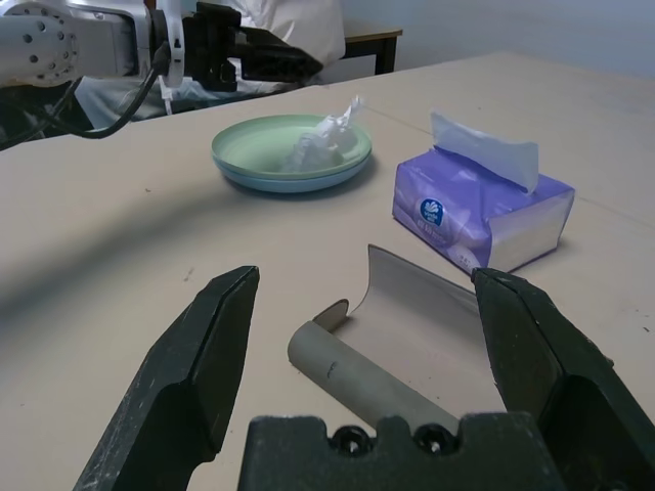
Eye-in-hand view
Give a pixel on a pale blue plate, and its distance along the optical axis in cm. (292, 185), 41.6cm
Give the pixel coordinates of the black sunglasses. I can't tell, because I don't see any black sunglasses.
